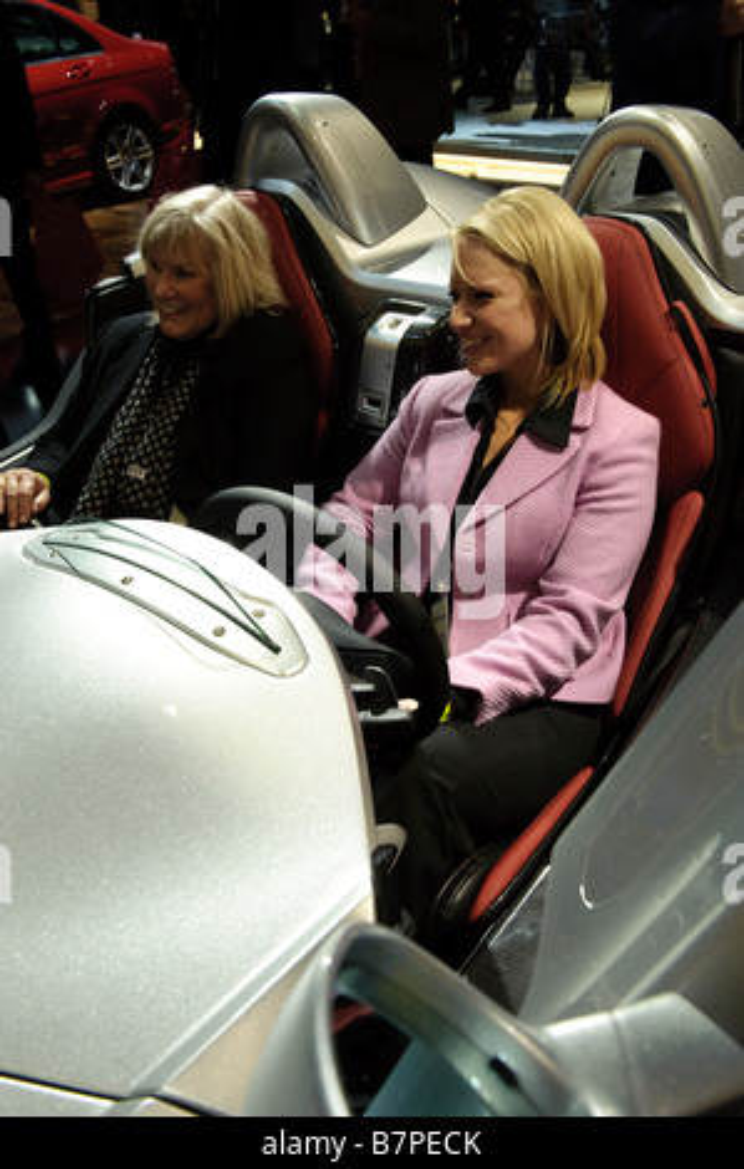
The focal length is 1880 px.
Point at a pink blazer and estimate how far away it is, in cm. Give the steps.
Position in the image: (511, 540)
Edges: (381, 438), (623, 628)
Size in the image = sqrt((623 - 381)^2 + (628 - 438)^2) = 308 px
Actual size ≈ 38.3 cm
Depth = focal length * actual size / size in the image = 1880 * 38.3 / 308 = 233.8 cm
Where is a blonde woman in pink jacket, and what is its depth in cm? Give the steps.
Position in the image: (508, 533)
Edges: (424, 926), (543, 190)
Size in the image = sqrt((543 - 424)^2 + (926 - 190)^2) = 746 px
Actual size ≈ 92.9 cm
Depth = focal length * actual size / size in the image = 1880 * 92.9 / 746 = 234.1 cm
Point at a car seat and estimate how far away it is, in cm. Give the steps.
Position in the image: (668, 565)
Edges: (493, 919), (648, 242)
Size in the image = sqrt((648 - 493)^2 + (919 - 242)^2) = 695 px
Actual size ≈ 87.8 cm
Depth = focal length * actual size / size in the image = 1880 * 87.8 / 695 = 237.5 cm
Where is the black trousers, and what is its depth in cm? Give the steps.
Position in the image: (478, 787)
Edges: (394, 869), (595, 705)
Size in the image = sqrt((595 - 394)^2 + (869 - 705)^2) = 259 px
Actual size ≈ 30.3 cm
Depth = focal length * actual size / size in the image = 1880 * 30.3 / 259 = 219.9 cm
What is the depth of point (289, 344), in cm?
275.0
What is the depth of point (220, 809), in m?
1.750
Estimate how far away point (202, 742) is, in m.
1.795
